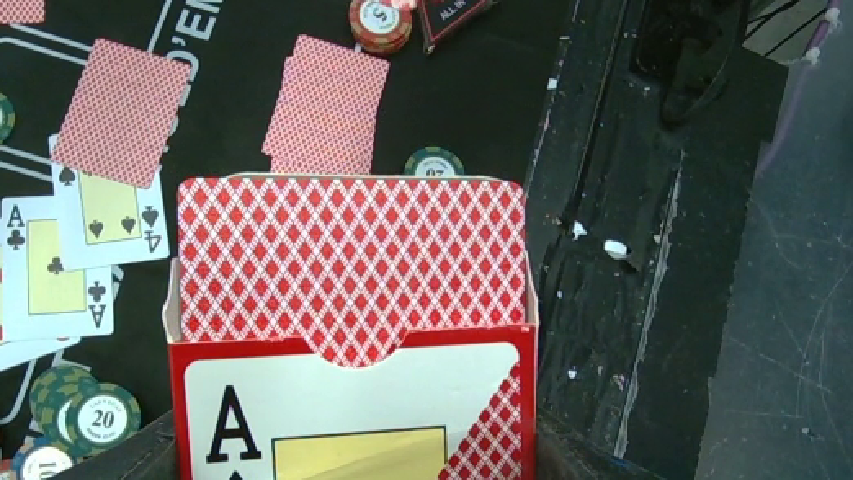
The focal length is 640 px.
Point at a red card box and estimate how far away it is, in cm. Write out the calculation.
Position in the image: (358, 268)
Edges: (180, 446), (531, 446)
Apparent size = 531 - 180 = 351 px
Real size ≈ 6.2 cm
Depth = focal length · real size / apparent size = 640 · 6.2 / 351 = 11.3 cm
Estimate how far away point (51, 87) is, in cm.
39.6
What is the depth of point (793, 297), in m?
0.440
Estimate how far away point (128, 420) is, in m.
0.352
